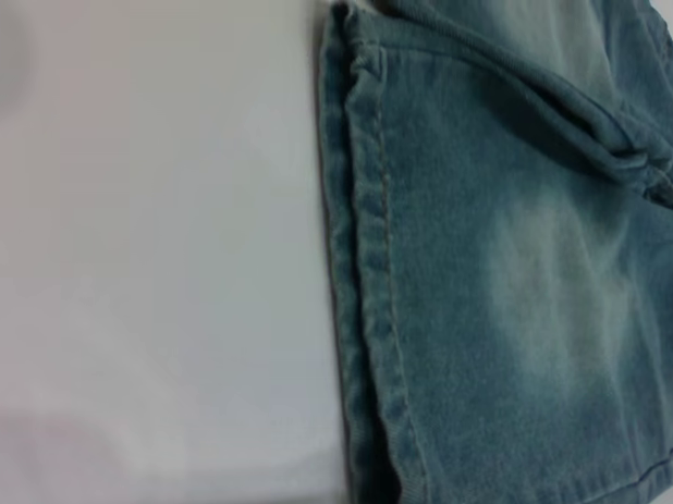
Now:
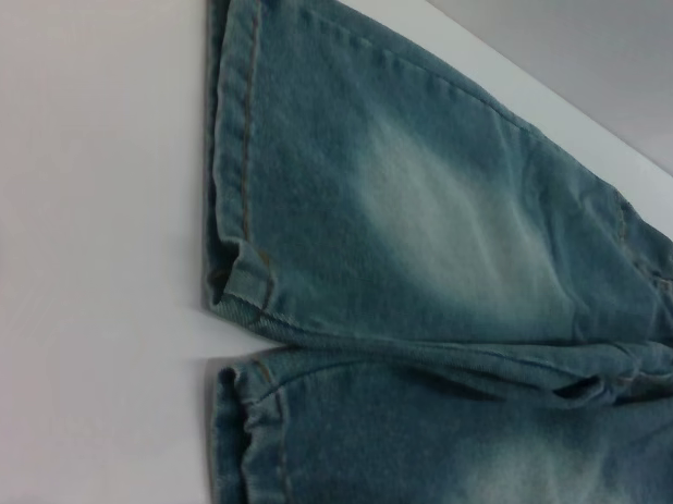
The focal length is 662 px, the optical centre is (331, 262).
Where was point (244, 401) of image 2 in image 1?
[353, 40]
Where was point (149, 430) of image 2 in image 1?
[270, 34]
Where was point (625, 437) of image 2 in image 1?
[641, 229]
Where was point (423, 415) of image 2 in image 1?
[488, 135]
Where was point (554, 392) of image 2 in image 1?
[606, 147]
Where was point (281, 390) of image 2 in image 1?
[383, 49]
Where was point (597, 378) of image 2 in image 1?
[642, 150]
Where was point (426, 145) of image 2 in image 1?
out of view
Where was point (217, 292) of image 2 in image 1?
out of view
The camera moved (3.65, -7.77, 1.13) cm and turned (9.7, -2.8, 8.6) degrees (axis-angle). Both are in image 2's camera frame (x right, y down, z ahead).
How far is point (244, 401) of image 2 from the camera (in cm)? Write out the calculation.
Same point in image 1: (353, 40)
Lens distortion: small
Without the rotation = (353, 40) rotated by (-9.7, 2.8, -8.6) degrees = (360, 155)
Shift in y = 155 - 401 = -246 px
Pixels from centre = 155 - 262 = -107 px
Depth = (focal length * move down - pixels from centre * move ahead) / shift = (662 * (-7.77) - (-107) * 1.13) / (-246) = (-5143.74 - (-120.91)) / (-246) = -5022.83 / (-246) = 20.4 cm
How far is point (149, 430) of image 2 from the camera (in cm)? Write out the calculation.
Same point in image 1: (270, 34)
Lens distortion: small
Without the rotation = (270, 34) rotated by (-9.7, 2.8, -8.6) degrees = (281, 162)
Shift in y = 162 - 430 = -268 px
Pixels from centre = 162 - 262 = -100 px
Depth = (focal length * move down - pixels from centre * move ahead) / shift = (662 * (-7.77) - (-100) * 1.13) / (-268) = (-5143.74 - (-113)) / (-268) = -5030.74 / (-268) = 18.8 cm
